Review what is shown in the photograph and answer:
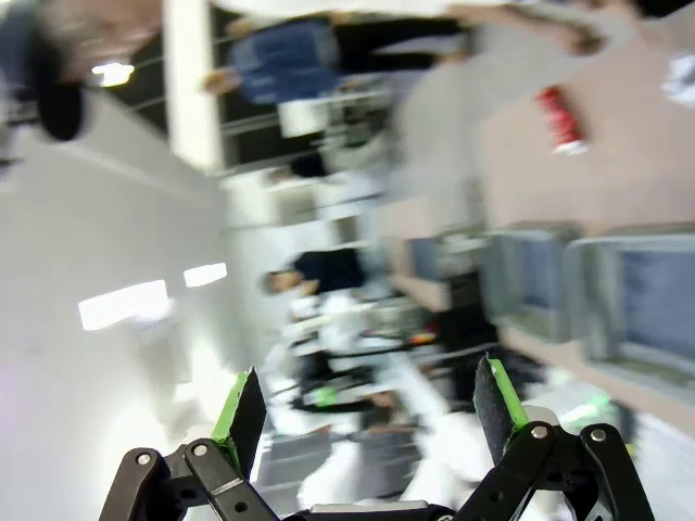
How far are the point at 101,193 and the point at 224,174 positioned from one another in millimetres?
4040

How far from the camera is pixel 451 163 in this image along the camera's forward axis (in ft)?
11.092

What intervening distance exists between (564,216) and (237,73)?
90.50 inches

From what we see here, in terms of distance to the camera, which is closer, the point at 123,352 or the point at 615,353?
the point at 615,353

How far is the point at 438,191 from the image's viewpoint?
3846 mm

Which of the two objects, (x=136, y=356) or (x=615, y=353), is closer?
(x=615, y=353)

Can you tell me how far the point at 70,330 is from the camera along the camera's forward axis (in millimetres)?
1706

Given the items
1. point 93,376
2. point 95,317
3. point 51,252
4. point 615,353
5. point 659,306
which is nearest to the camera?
point 659,306

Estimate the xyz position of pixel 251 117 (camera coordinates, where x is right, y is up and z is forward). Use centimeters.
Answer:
(-157.9, 258.6, 628.0)

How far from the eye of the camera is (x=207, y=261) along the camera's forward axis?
483.1 centimetres

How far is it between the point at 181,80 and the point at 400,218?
545.9 centimetres

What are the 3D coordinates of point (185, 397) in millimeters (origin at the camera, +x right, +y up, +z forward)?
(-1334, -1057, 3040)

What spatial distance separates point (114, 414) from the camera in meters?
1.919

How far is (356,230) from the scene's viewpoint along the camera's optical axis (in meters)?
6.539

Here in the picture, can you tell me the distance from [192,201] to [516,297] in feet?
14.335

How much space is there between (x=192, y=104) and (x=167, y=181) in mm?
2933

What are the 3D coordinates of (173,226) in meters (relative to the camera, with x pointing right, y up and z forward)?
(-1.708, 0.445, 3.709)

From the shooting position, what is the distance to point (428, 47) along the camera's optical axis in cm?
261.1

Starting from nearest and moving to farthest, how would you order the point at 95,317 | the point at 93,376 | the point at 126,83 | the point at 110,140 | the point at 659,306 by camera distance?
the point at 659,306
the point at 93,376
the point at 95,317
the point at 110,140
the point at 126,83

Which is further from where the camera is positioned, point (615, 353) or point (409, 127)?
point (409, 127)

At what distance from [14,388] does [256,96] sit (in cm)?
212.2

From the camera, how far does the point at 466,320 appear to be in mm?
2043

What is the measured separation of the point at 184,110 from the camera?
5900mm
